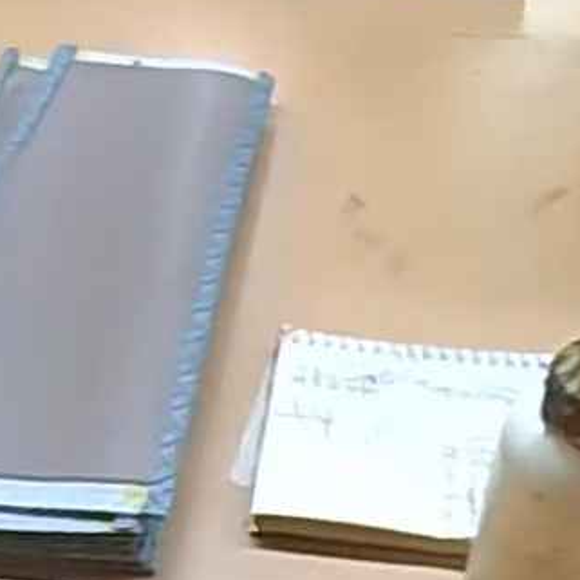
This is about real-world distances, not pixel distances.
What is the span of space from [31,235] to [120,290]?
0.148 ft

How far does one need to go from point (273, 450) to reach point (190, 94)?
0.237 metres

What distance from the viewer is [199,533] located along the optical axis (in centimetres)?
42.3

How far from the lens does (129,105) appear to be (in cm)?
58.9

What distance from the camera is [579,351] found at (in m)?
0.322

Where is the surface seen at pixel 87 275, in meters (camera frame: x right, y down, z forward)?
(-0.082, -0.006, 0.506)

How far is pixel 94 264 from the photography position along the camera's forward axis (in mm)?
512

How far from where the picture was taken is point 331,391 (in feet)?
1.507

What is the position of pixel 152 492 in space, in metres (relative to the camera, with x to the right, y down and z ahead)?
(-0.045, 0.066, 0.405)

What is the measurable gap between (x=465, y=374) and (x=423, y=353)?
19 millimetres

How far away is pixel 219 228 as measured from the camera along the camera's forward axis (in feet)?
1.669

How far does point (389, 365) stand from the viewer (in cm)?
47.0

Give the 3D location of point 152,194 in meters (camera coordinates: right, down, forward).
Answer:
(-0.061, -0.043, 0.554)

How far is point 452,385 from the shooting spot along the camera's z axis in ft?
1.525

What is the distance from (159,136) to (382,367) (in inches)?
7.11

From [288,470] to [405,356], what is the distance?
0.072 metres

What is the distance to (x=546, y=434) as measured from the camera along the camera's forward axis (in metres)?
0.331
